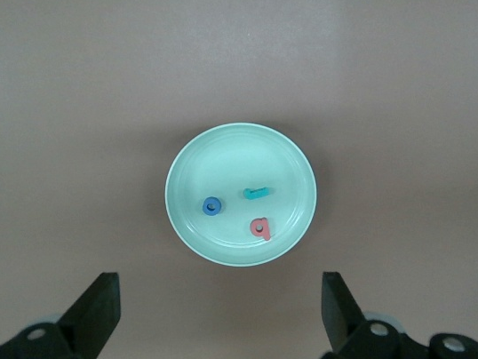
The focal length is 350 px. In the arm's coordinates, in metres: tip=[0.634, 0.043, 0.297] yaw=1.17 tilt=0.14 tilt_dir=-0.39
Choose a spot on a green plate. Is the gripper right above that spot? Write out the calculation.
Green plate: pixel (192, 163)
Going straight down, the gripper lands at: (235, 144)
Error right in the picture ≈ -0.057 m
Error up in the picture ≈ -0.023 m
Picture right, in the arm's axes = (cos(yaw), sin(yaw)) = (cos(1.17), sin(1.17)) = (0.390, 0.921)
Picture up, in the arm's axes = (-sin(yaw), cos(yaw)) = (-0.921, 0.390)
Move = error right * picture right + error up * picture up = -0.057 * (0.390, 0.921) + (-0.023) * (-0.921, 0.390) = (-0.001, -0.061) m
New position = tip + move = (0.634, 0.043) + (-0.001, -0.061) = (0.633, -0.018) m
Distance to move = sqrt((-0.001)^2 + (-0.061)^2) = 0.061 m
Lined up (within 0.02 m)? 0.061 >= 0.02, so no
